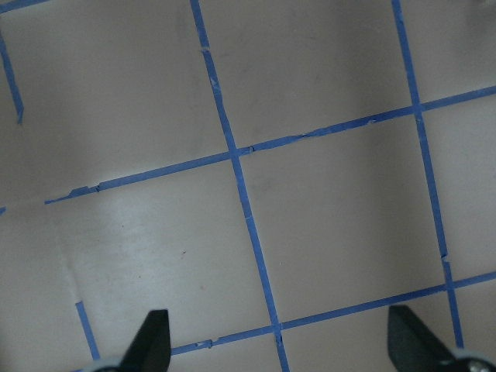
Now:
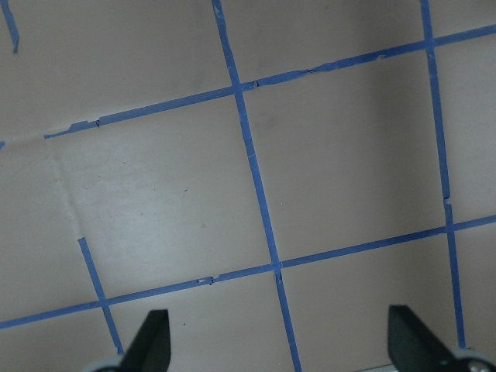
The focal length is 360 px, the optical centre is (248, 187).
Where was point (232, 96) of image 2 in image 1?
[229, 161]
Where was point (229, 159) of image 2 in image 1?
[227, 221]
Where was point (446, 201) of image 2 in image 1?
[443, 259]
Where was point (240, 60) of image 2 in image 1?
[236, 127]
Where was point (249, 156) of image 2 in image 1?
[247, 218]
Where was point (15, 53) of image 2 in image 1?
[19, 123]
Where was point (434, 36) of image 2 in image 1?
[421, 102]
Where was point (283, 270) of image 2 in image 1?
[283, 331]
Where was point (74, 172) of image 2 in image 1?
[74, 236]
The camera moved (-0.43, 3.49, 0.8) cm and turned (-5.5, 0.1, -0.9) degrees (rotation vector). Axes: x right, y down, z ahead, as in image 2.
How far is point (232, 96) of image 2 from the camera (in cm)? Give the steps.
Match in image 1: (229, 161)
Lens distortion: small
Without the rotation = (229, 161) rotated by (5.5, -0.1, 0.9) degrees = (229, 126)
Parallax in y = 126 − 96 = 30 px
Pixels from centre = 126 − 187 = -61 px
Depth = (focal length × move down − pixels from centre × move ahead) / parallax = (360 × 3.49 − (-61) × 0.8) / 30 = (1256.4 − (-48.8)) / 30 = 1305.2 / 30 = 43.5 cm
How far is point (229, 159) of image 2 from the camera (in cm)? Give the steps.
Match in image 1: (227, 221)
Lens distortion: small
Without the rotation = (227, 221) rotated by (5.5, -0.1, 0.9) degrees = (226, 186)
Parallax in y = 186 − 159 = 27 px
Pixels from centre = 186 − 187 = -1 px
Depth = (focal length × move down − pixels from centre × move ahead) / parallax = (360 × 3.49 − (-1) × 0.8) / 27 = (1256.4 − (-0.8)) / 27 = 1257.2 / 27 = 46.6 cm
